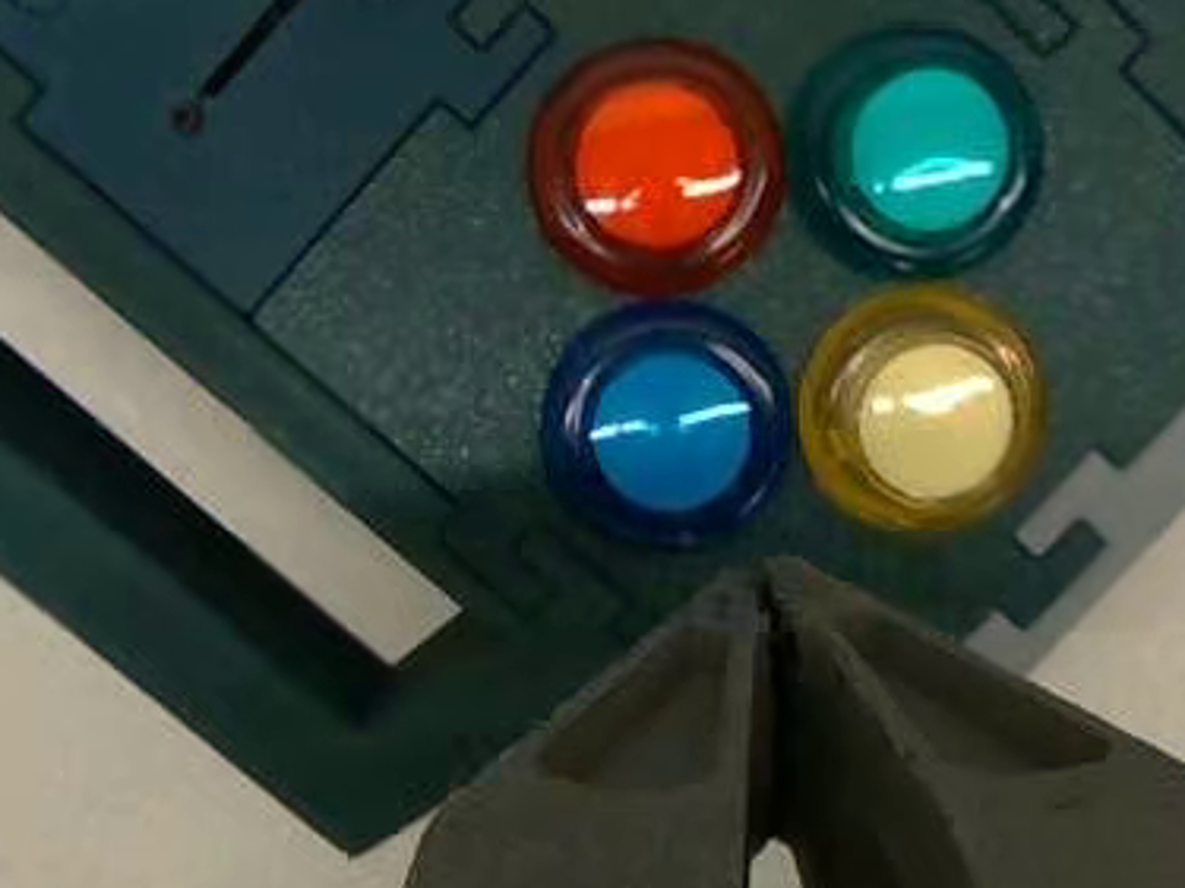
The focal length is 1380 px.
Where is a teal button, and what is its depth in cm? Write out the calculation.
Location: (930, 127)
Opposite edges: (930, 67), (930, 235)
Span in pixels = 235 - 67 = 168 px
Real span ~ 2.1 cm
Distance = focal length * real span / span in pixels = 1380 * 2.1 / 168 = 17.2 cm
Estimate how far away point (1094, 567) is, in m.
0.187
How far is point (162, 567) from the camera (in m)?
0.183
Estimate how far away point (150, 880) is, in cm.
27.9
